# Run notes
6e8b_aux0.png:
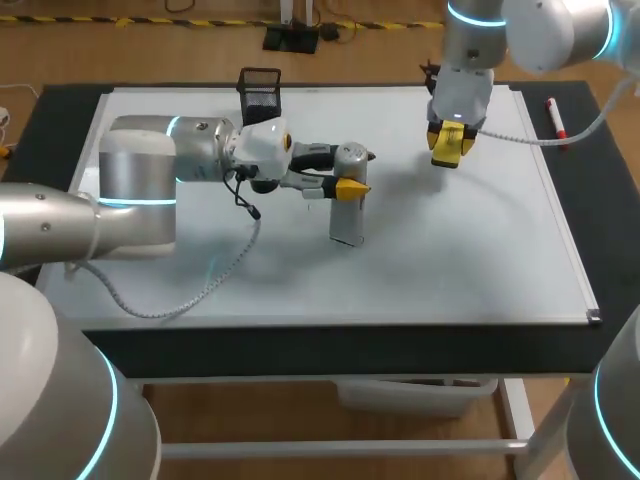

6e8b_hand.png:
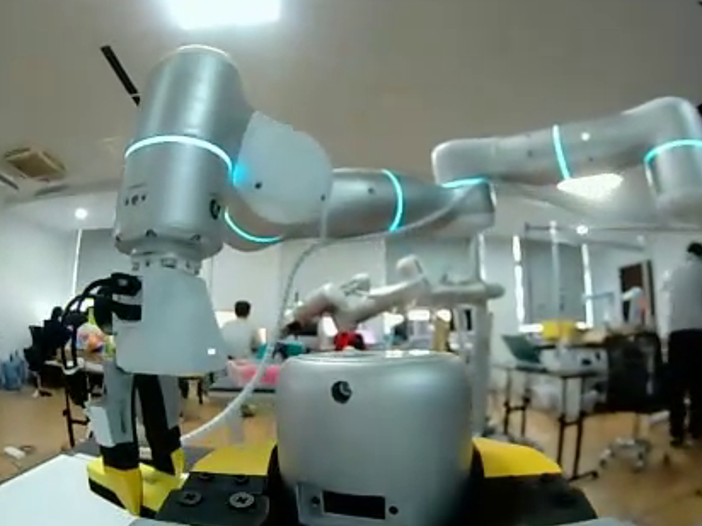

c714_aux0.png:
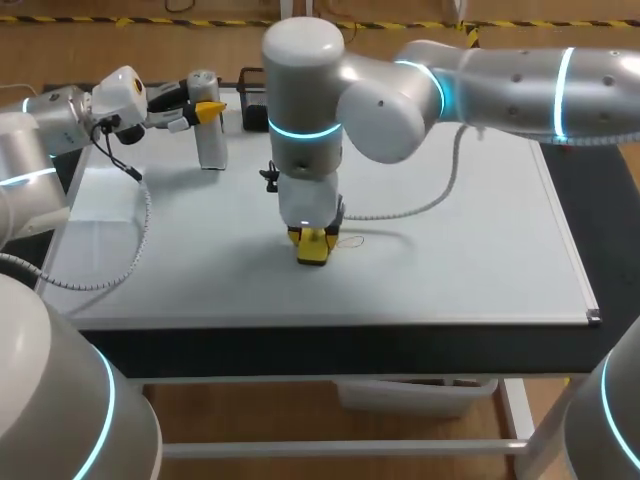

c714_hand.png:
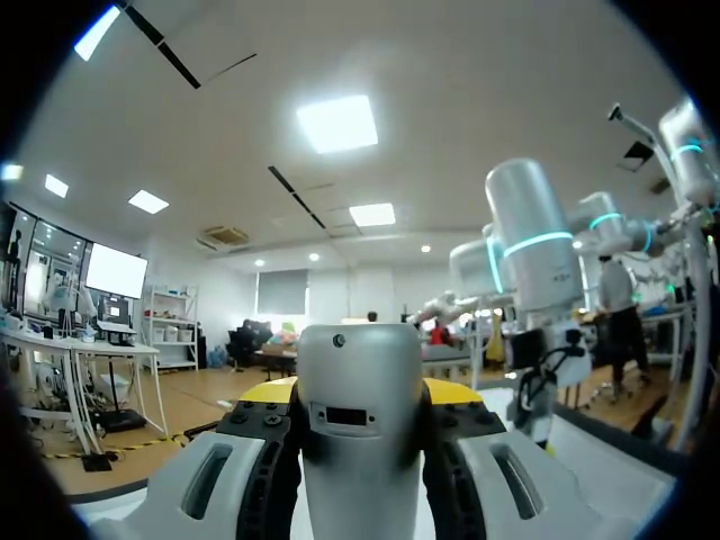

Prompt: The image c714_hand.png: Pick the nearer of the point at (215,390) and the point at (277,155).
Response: The point at (277,155), I think.

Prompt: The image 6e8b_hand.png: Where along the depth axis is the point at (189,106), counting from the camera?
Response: The point at (189,106) sits about 0.25 m away.

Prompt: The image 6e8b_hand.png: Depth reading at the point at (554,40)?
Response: 1.66 m from the camera.

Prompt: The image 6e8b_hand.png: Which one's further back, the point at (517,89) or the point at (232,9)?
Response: Looks like the point at (517,89).

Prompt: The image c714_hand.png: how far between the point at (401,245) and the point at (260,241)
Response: About 2.71 m apart.

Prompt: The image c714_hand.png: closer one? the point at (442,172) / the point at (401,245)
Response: Looks like the point at (442,172).

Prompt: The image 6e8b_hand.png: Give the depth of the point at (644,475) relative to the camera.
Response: Roughly 1.34 m from the viewpoint.

